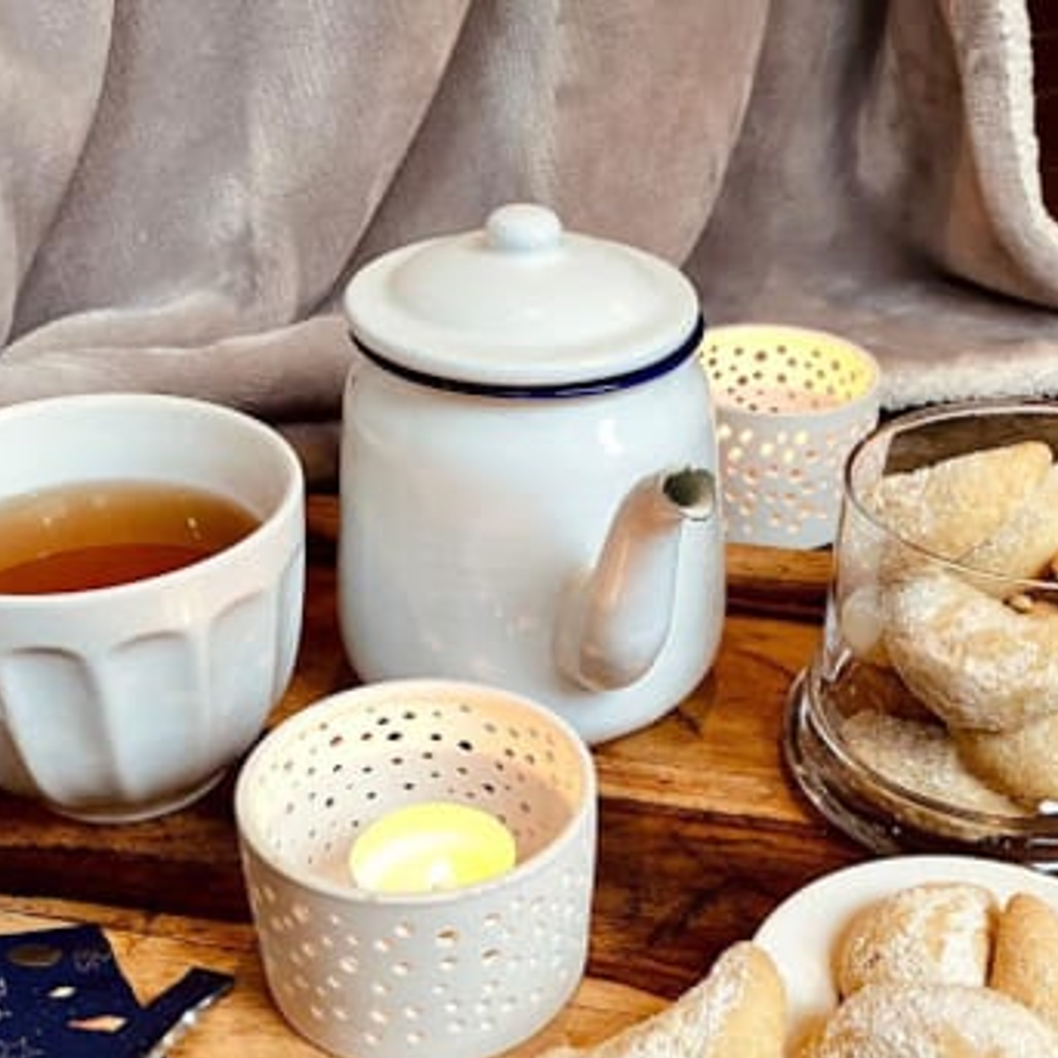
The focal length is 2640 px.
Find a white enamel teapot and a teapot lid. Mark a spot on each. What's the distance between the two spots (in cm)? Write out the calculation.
White enamel teapot: at (532, 470), depth: about 65.1 cm
Teapot lid: at (522, 306), depth: about 64.5 cm
Offset in the image plane: about 3.9 cm
Depth offset = 65.1 - 64.5 = 0.6 cm
Straight-line distance = sqrt(offset in the image plane^2 + depth offset^2) = sqrt(3.9^2 + 0.6^2) = 3.9 cm
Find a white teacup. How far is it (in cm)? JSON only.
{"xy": [63, 652], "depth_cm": 62.9}
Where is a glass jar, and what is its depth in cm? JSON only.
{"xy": [1025, 636], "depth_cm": 63.1}
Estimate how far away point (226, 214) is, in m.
0.846
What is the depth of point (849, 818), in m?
0.683
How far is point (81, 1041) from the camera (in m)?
0.611
